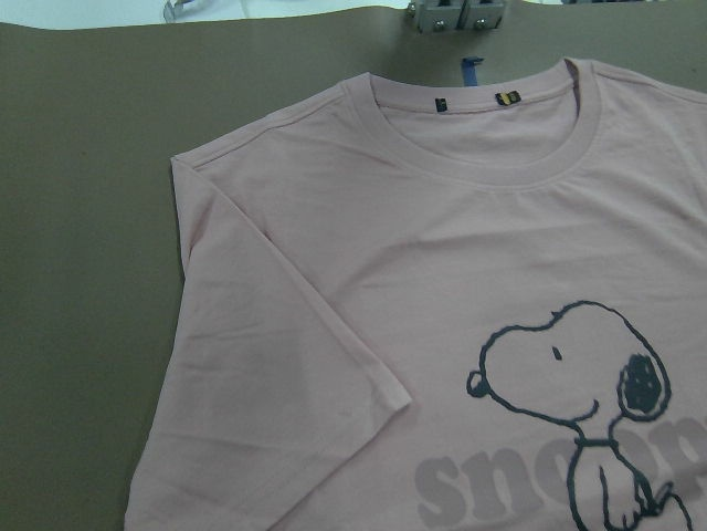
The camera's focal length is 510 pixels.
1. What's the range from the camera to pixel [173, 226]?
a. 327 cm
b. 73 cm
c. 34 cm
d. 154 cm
c
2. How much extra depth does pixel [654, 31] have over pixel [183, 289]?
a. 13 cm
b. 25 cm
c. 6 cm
a
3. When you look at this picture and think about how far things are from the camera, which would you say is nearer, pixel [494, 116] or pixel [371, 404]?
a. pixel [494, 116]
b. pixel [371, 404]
b
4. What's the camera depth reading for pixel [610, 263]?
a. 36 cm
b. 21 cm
a
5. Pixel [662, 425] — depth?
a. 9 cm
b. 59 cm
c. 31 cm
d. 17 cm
c
